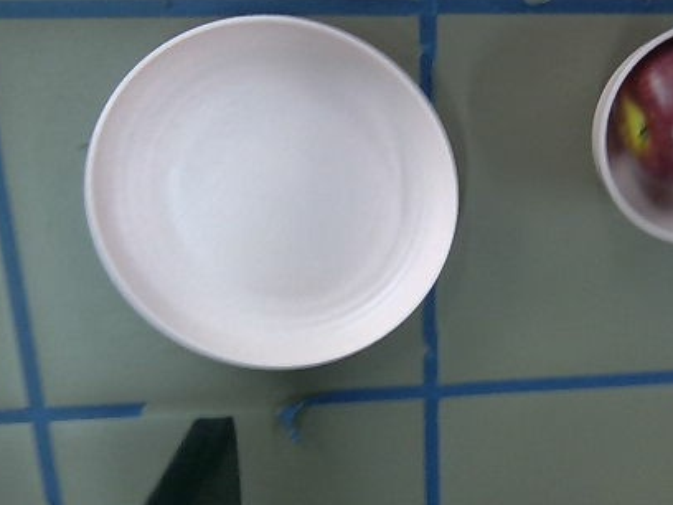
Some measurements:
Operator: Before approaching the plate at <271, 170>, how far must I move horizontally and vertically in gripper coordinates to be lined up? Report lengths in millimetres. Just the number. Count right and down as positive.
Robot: [-96, -26]
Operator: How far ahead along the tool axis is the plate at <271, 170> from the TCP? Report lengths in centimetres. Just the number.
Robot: 28.4
